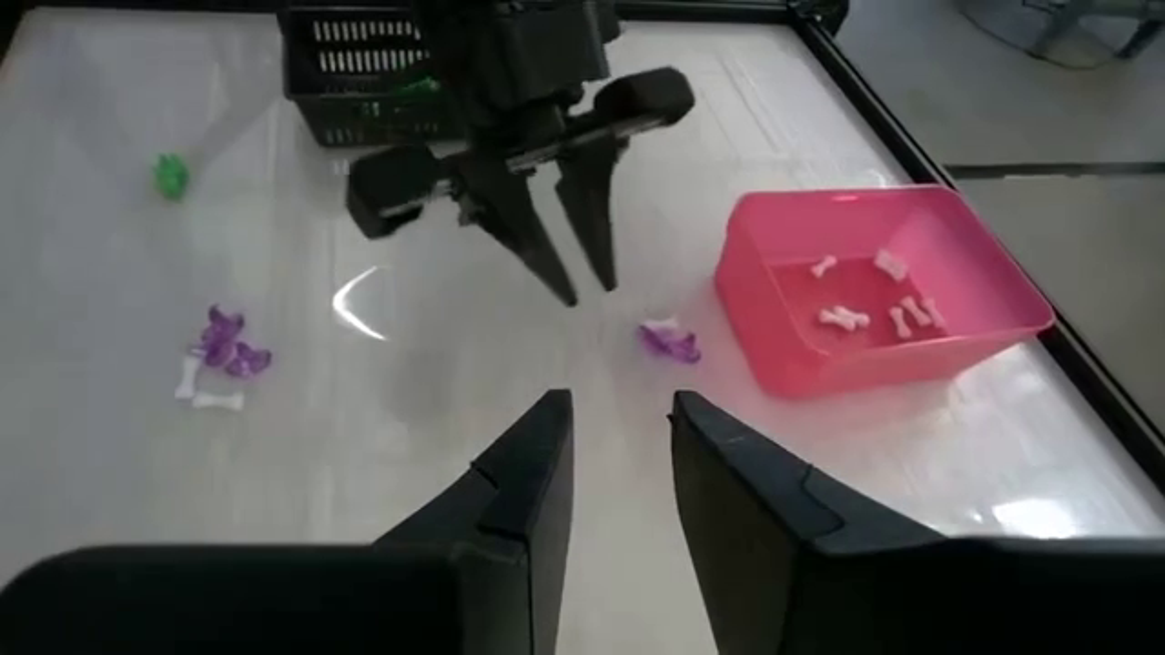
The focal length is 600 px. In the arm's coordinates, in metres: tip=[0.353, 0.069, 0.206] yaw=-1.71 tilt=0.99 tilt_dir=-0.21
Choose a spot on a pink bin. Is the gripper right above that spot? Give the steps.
Pink bin: pixel (810, 361)
Spot straight below the gripper: (549, 625)
Offset right in the picture ~ 0.138 m
Offset up in the picture ~ 0.128 m
Picture right, in the arm's axes = (cos(yaw), sin(yaw)) = (cos(-1.71), sin(-1.71)) = (-0.139, -0.990)
Picture up, in the arm's axes = (-sin(yaw), cos(yaw)) = (0.990, -0.139)
Move = offset right * picture right + offset up * picture up = 0.138 * (-0.139, -0.990) + 0.128 * (0.990, -0.139) = (0.108, -0.154) m
Target = tip + move = (0.353, 0.069) + (0.108, -0.154) = (0.461, -0.085) m
Distance to move = sqrt(0.108**2 + (-0.154)**2) = 0.188 m
Lined up (within 0.02 m)? 0.188 >= 0.02, so no
